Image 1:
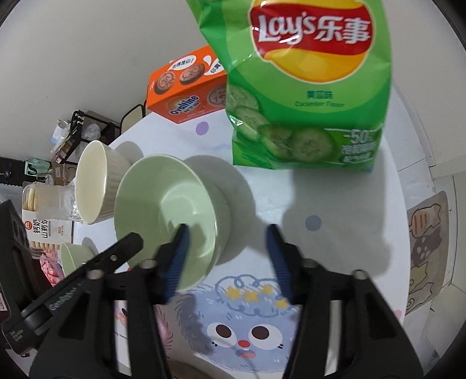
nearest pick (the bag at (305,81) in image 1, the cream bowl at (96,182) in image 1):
The bag
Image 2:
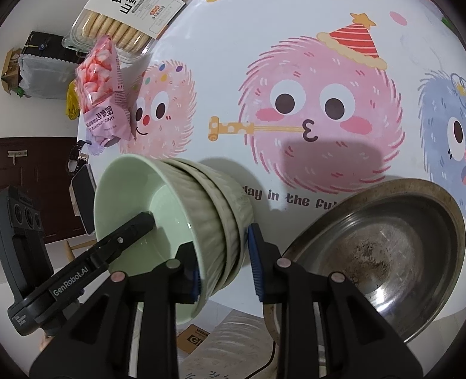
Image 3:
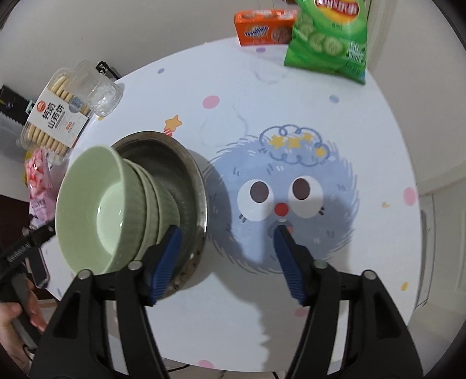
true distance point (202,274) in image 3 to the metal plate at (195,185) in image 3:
4.2 inches
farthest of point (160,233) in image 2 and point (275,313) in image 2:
Point (160,233) in image 2
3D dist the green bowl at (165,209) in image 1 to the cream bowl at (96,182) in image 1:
5.8 inches
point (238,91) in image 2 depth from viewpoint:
6.5 inches
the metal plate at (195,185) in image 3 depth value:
6.0 inches
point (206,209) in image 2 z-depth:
3.8 inches
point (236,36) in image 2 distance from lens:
6.1 inches
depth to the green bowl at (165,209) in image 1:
7.9 inches
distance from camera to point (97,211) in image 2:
4.7 inches
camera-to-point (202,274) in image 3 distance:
7.4 inches
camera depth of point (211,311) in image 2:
43.1 inches
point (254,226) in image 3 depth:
7.4 inches
